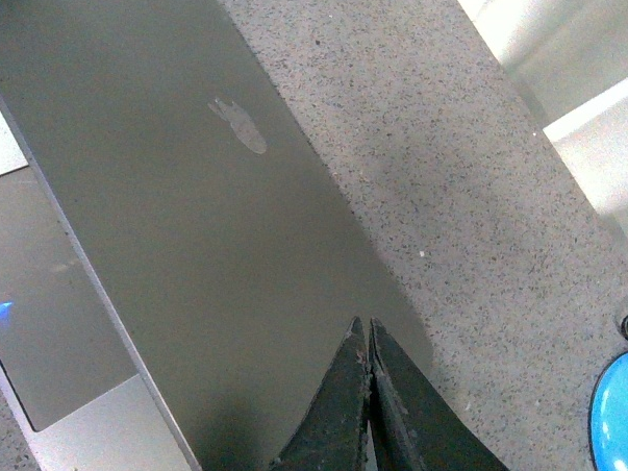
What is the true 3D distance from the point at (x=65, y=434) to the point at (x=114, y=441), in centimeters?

2.3

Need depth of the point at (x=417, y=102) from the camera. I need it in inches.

13.1

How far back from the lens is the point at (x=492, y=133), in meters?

0.344

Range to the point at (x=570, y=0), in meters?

0.323

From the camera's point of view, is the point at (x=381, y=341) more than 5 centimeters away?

yes

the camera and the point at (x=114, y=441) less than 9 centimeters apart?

no

